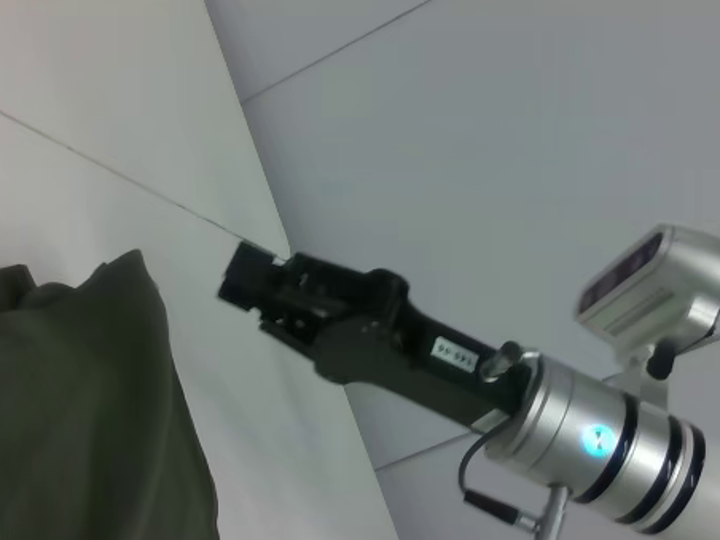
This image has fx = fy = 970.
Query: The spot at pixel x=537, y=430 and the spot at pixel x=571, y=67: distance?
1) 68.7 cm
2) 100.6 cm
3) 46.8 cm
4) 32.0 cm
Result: 3
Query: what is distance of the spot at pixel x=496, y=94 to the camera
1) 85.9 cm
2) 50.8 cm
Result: 1
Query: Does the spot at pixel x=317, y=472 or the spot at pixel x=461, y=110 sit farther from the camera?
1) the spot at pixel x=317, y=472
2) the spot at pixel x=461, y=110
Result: 2
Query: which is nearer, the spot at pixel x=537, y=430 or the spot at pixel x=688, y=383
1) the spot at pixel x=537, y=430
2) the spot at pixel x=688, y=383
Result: 1
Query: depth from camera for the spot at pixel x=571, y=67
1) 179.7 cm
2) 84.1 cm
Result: 2
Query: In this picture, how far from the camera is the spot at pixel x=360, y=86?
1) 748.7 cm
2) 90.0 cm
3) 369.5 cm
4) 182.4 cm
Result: 2
